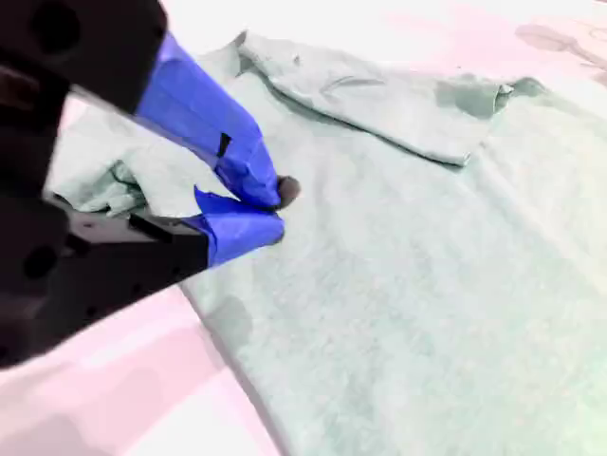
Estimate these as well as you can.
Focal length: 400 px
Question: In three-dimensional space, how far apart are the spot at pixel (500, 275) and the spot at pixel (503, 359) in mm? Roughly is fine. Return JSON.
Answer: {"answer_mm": 43}

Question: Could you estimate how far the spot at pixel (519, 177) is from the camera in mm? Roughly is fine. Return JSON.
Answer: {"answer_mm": 235}

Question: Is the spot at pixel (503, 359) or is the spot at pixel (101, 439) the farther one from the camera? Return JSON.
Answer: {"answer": "spot at pixel (503, 359)"}

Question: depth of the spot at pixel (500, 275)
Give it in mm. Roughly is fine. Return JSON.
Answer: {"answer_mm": 181}

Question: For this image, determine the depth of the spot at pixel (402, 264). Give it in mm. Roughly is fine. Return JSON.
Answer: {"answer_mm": 179}

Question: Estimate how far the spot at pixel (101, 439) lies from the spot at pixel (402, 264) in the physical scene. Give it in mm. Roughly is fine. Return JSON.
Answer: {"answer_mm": 124}

